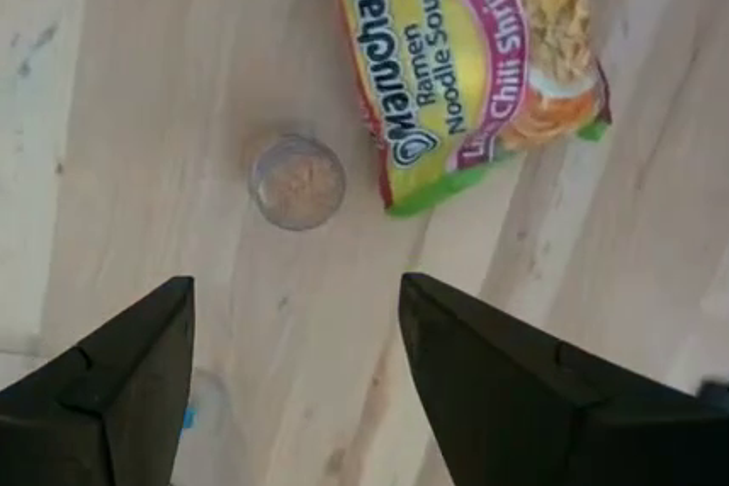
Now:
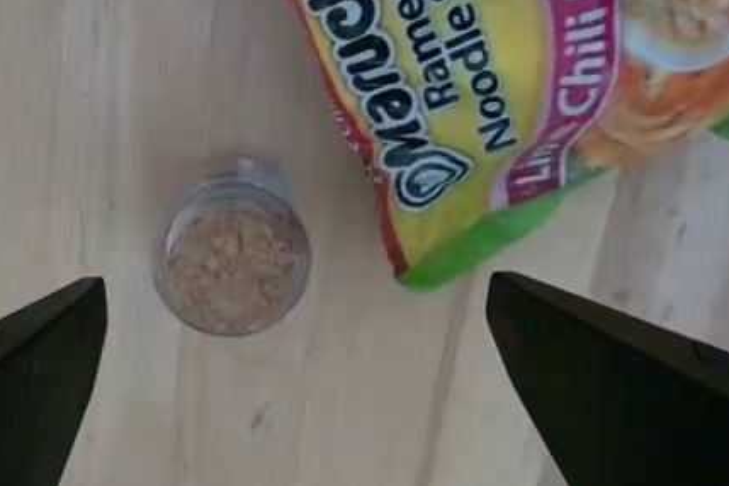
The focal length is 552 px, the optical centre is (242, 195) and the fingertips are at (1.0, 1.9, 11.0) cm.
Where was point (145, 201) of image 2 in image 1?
[228, 148]
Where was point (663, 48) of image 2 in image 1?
[549, 84]
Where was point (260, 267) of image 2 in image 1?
[320, 189]
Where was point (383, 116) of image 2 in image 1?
[390, 108]
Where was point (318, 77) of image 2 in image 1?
[354, 81]
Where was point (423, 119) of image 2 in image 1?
[414, 112]
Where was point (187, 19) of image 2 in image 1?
[270, 34]
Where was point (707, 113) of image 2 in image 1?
[573, 122]
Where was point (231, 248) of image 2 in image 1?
[305, 176]
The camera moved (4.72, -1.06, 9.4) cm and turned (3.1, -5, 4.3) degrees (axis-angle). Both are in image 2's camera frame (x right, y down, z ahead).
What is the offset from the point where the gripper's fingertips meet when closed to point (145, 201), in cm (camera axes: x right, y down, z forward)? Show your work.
Same point in image 1: (228, 148)
Lens distortion: small
Corrected for the turn = (228, 148) rotated by (-3.1, 5, -4.3) degrees = (274, 177)
Disparity in x = 274 − 145 = 129 px
Pixels from centre = 274 − 242 = 32 px
Depth = (focal length × move right − pixels from centre × move ahead) ÷ disparity = (552 × 4.72 − 32 × 9.4) ÷ 129 = (2605.44 − 300.8) ÷ 129 = 2304.64 ÷ 129 = 17.9 cm
Right of the camera = (x − centre x) × depth ÷ focal length = (145 − 242) × 17.9 ÷ 552 = -3.1 cm
Down from the camera = (y − centre y) × depth ÷ focal length = (201 − 195) × 17.9 ÷ 552 = 0.2 cm
Offset = (right, down, depth) − fingertips = (-3.1, 0.2, 17.9) − (1.0, 1.9, 11.0) = (-4.1, -1.7, 6.9) cm
Between the fingers? no
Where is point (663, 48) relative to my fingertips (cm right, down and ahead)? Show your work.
Same point in image 1: (549, 84)
Lens distortion: small
Corrected for the turn = (549, 84) rotated by (-3.1, 5, -4.3) degrees = (603, 84)
Disparity in x = 603 − 663 = -60 px
Pixels from centre = 603 − 242 = 361 px
Depth = (focal length × move right − pixels from centre × move ahead) ÷ disparity = (552 × 4.72 − 361 × 9.4) ÷ (-60) = (2605.44 − 3393.4) ÷ (-60) = -787.96 ÷ (-60) = 13.1 cm
Right of the camera ≈ 10.2 cm
Down from the camera ≈ -3.5 cm
Offset = (right, down, depth) − fingertips = (10.2, -3.5, 13.1) − (1.0, 1.9, 11.0) = (9.2, -5.4, 2.1) cm
Between the fingers? no
